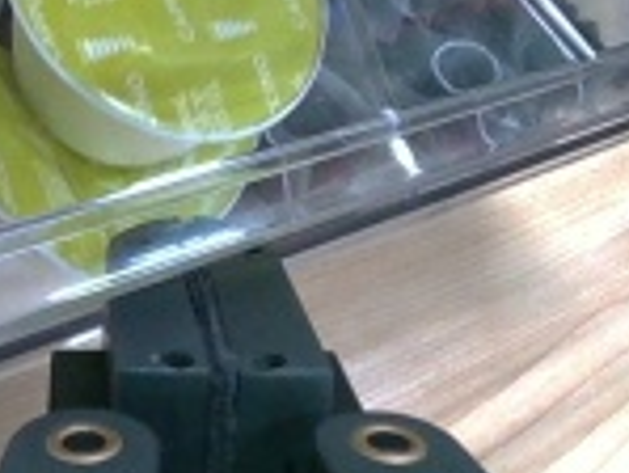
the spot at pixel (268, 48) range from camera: 148 millimeters
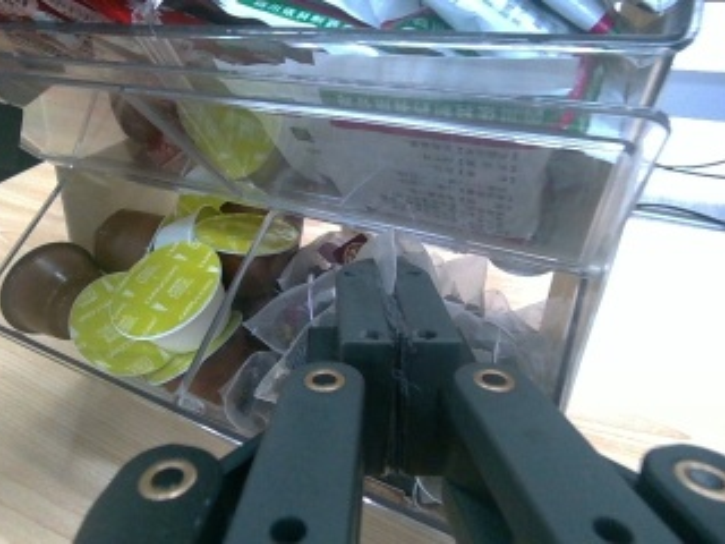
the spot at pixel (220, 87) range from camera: 140 millimeters
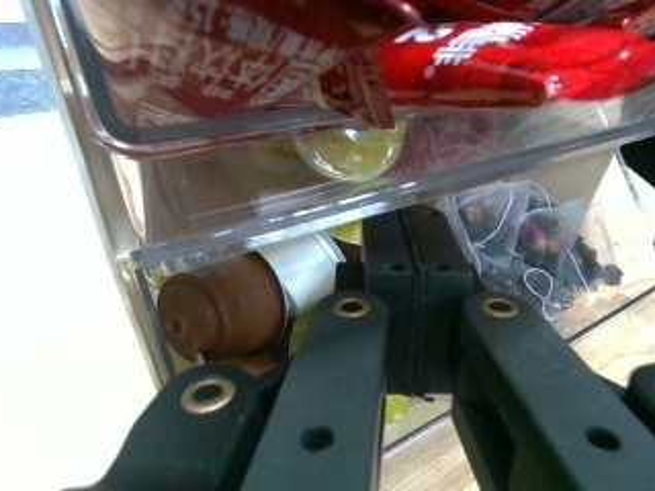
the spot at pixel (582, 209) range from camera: 258 millimeters
